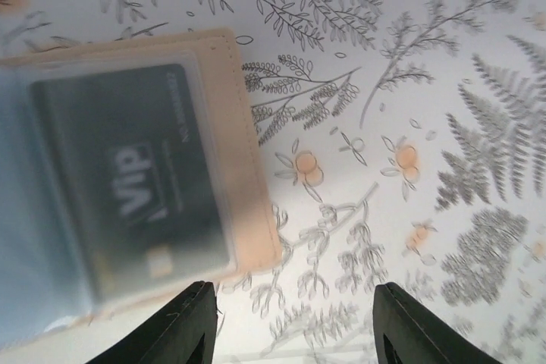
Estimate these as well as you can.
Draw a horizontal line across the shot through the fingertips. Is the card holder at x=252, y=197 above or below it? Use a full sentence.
In the shot, the card holder at x=252, y=197 is above the fingertips.
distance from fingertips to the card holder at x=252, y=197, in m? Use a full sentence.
From the end effector fingertips to the card holder at x=252, y=197 it is 0.063m.
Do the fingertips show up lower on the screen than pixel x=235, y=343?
No.
